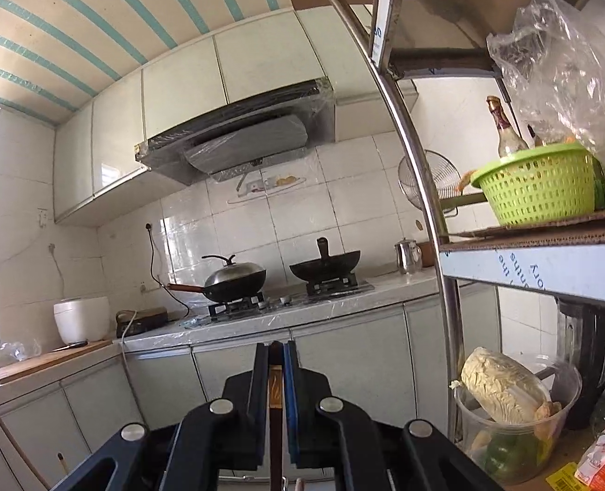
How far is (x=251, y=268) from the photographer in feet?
4.12

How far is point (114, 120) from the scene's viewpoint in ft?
4.13

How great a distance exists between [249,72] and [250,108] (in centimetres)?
31.3

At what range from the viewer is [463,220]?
1.08m

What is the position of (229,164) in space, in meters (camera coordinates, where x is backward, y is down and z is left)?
(-1.505, -0.451, 0.393)

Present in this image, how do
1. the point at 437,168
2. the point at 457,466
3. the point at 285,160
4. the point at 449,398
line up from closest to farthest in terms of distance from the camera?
the point at 457,466, the point at 449,398, the point at 437,168, the point at 285,160

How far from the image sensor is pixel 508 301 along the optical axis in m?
0.80

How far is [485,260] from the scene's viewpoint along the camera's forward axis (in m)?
0.30

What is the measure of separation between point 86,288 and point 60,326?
49.1 centimetres

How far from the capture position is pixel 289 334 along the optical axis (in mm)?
942

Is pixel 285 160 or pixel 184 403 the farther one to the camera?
pixel 285 160

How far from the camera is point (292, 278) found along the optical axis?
4.982ft

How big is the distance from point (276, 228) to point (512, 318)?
1.20 m

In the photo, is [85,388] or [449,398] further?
[85,388]

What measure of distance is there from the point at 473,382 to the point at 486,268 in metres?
0.23

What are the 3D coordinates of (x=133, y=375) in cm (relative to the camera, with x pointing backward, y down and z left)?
(-99.5, 55.1, 72.9)

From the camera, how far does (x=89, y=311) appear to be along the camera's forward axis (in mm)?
1049

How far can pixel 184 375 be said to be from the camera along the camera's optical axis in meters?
0.97

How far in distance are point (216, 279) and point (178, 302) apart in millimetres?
557

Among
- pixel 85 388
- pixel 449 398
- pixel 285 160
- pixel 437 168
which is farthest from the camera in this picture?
pixel 285 160

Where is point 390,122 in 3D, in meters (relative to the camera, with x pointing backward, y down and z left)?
(-1.385, -0.658, -0.472)

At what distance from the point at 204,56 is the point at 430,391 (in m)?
1.84
